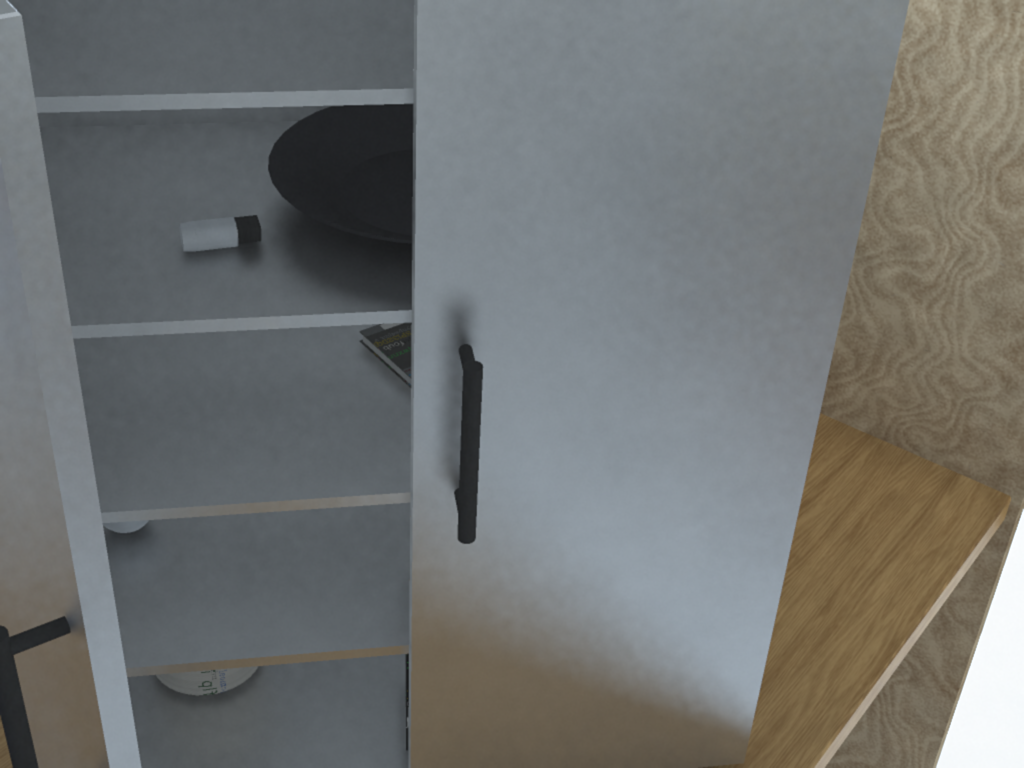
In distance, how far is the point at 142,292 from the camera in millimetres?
814

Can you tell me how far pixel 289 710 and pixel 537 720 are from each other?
0.20 meters

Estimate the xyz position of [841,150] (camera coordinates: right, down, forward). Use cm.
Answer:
(17.7, -12.5, 77.7)

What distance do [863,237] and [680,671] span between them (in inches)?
19.73

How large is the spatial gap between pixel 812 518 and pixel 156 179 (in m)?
0.68

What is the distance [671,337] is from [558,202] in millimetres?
116

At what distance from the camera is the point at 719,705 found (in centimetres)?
103.5

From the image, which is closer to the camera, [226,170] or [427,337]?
[427,337]

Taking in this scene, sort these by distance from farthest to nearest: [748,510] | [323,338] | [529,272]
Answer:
1. [323,338]
2. [748,510]
3. [529,272]

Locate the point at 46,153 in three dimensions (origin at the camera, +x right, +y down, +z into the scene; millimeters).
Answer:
(-303, -150, 941)

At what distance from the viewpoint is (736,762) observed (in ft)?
3.53

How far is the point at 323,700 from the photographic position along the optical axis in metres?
1.10

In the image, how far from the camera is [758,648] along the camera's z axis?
3.297 feet

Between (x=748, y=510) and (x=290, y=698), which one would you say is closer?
(x=748, y=510)

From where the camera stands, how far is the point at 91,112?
0.97m

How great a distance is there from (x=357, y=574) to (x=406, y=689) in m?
0.11

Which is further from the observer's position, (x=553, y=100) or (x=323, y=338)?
(x=323, y=338)

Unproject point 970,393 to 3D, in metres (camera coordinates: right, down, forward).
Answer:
(0.421, 0.009, 1.327)

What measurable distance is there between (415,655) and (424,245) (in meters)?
0.31

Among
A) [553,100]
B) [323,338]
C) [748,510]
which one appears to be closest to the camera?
[553,100]

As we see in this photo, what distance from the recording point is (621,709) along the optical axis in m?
1.02

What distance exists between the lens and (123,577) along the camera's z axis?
3.310 feet

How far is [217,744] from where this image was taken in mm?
1063
